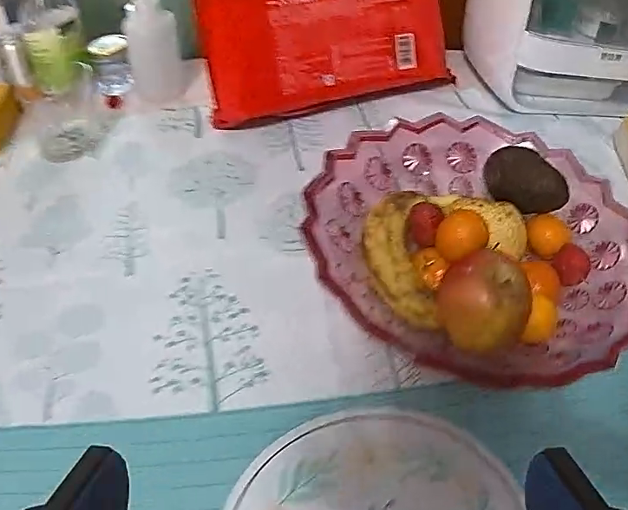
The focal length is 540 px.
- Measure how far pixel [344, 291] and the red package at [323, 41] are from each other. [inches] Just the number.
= 12.4
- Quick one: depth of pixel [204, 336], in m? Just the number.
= 0.392
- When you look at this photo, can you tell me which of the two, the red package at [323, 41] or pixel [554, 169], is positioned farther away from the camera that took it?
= red package at [323, 41]
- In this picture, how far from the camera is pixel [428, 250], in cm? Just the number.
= 39.4
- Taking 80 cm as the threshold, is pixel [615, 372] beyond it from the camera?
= no
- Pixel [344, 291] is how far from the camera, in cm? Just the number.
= 33.9
